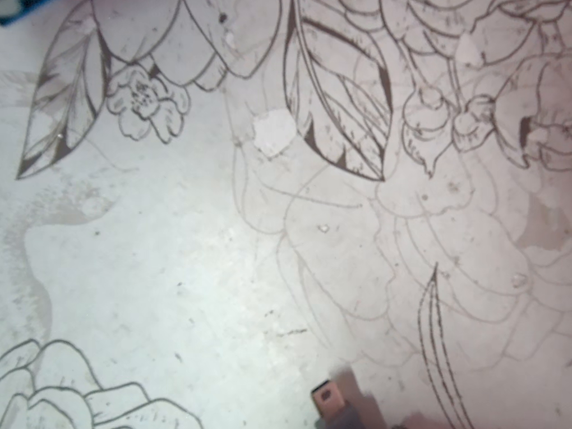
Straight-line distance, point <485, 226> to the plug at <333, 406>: 5.7 centimeters.
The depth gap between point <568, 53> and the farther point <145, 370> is 3.2 centimeters.
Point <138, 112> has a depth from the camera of 11.6 centimeters.
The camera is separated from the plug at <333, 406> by 9.3 centimeters.
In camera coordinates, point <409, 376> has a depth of 9.0 centimeters.
